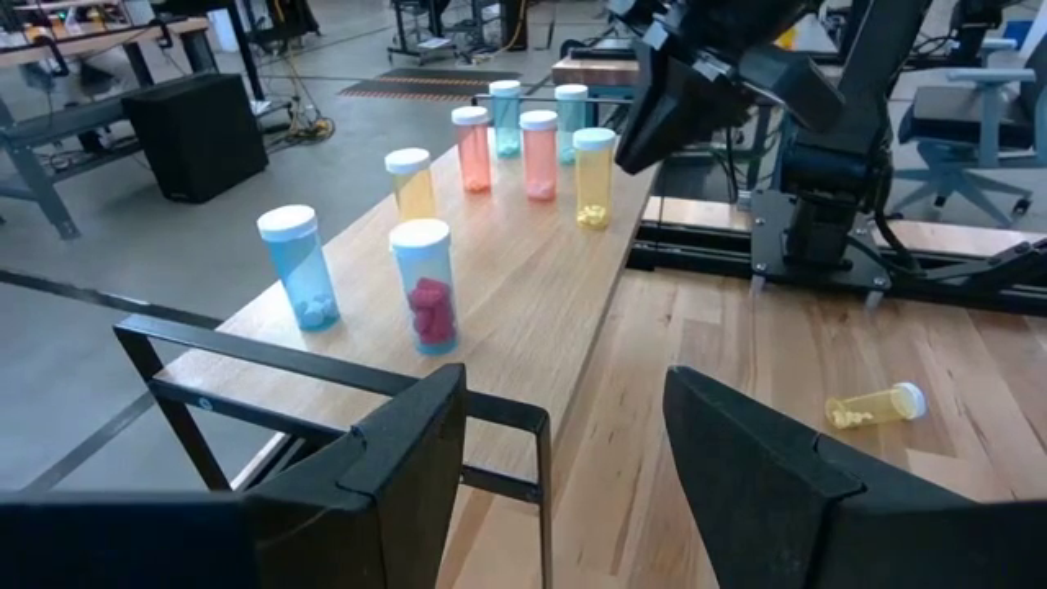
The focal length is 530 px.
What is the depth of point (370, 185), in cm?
281.0
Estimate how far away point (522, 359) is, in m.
0.248
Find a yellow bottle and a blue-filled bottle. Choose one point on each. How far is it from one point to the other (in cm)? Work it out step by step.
Yellow bottle: pixel (895, 403), depth ≈ 38.3 cm
Blue-filled bottle: pixel (503, 89), depth ≈ 44.2 cm
Difference in the image plane ≈ 38.3 cm
Depth difference = 44.2 - 38.3 = 5.9 cm
Total distance = √(difference in the image plane² + depth difference²) = √(38.3² + 5.9²) = 38.8 cm
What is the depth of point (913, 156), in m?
2.200
